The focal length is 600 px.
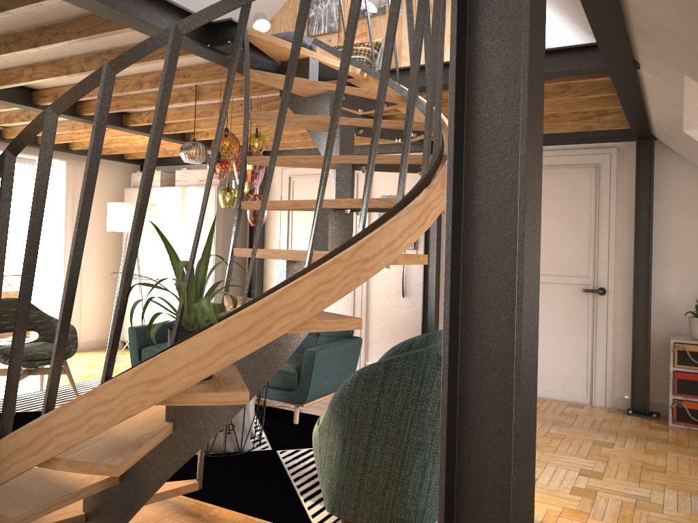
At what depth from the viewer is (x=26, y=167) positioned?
6.91 metres

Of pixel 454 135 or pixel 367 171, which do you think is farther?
pixel 367 171

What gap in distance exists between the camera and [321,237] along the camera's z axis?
2671 mm

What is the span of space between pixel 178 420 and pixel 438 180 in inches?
55.4

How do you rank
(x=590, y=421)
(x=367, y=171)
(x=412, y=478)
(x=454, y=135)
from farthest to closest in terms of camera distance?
(x=590, y=421)
(x=412, y=478)
(x=367, y=171)
(x=454, y=135)

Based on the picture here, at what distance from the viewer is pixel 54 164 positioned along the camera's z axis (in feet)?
22.7

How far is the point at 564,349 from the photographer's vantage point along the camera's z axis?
554 centimetres

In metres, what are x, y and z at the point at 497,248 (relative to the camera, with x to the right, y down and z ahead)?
(0.26, 0.02, 1.07)

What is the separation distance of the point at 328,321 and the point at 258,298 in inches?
10.1

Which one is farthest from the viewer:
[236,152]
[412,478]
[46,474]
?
[236,152]

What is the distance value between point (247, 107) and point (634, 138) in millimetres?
3650

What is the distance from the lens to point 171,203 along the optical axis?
7.17 m

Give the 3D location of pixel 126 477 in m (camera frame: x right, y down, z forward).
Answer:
(-0.89, 0.96, 2.40)

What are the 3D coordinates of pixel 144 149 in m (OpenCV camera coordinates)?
(-2.36, -1.00, 6.95)

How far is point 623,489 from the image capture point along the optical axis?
11.4 ft

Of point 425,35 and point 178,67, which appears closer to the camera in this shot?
point 425,35

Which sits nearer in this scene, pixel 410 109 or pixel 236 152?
pixel 410 109

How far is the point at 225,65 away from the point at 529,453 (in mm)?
2838

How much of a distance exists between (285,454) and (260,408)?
110 centimetres

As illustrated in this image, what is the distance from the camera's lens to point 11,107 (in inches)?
189

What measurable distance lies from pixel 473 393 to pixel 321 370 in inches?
141

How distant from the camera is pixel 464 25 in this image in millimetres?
1097

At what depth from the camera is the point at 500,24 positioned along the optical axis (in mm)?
1080
